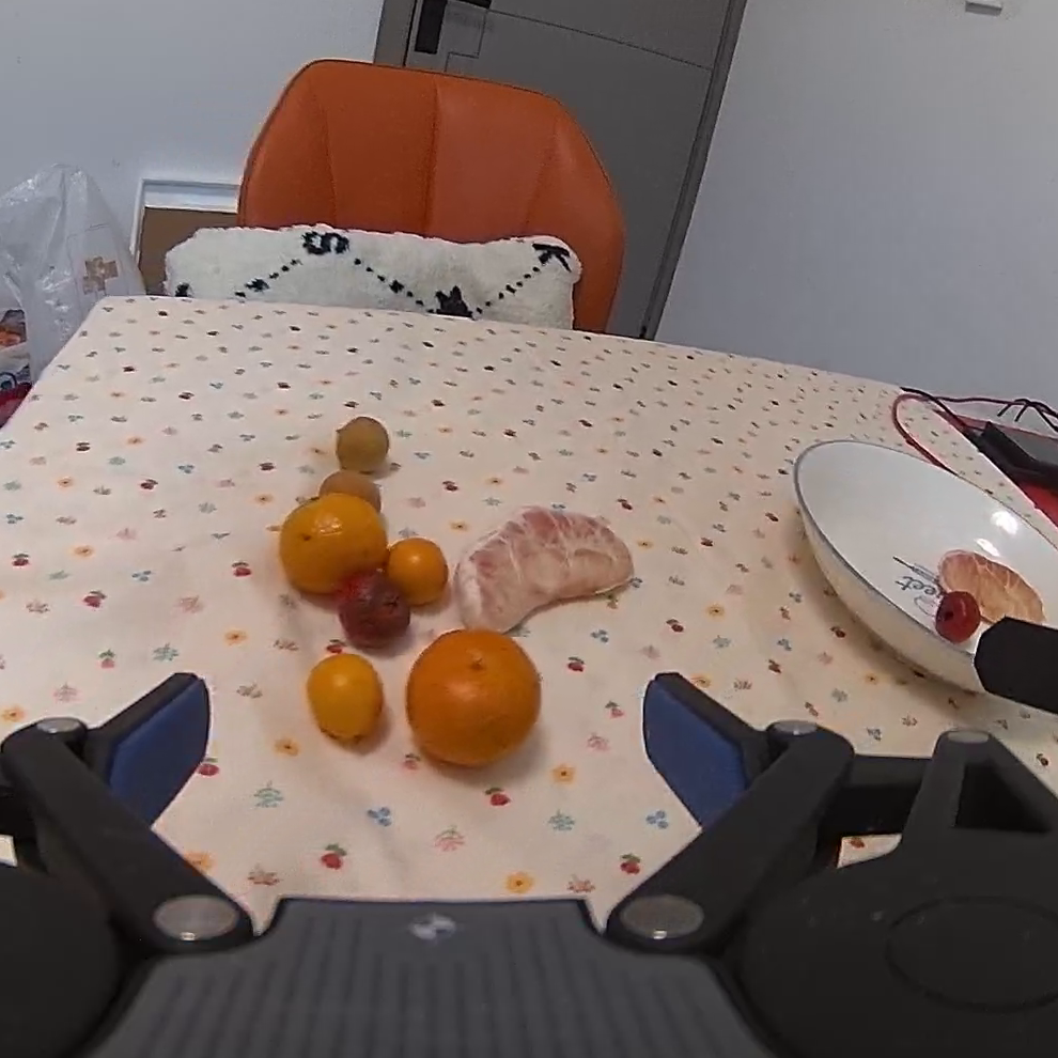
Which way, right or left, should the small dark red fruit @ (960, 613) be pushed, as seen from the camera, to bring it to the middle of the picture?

left

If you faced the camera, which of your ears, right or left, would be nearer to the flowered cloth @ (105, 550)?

right

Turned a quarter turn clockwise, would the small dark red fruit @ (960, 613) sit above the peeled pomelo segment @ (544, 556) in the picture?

no

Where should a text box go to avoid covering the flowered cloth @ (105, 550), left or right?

right

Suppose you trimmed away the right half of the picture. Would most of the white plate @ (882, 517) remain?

no

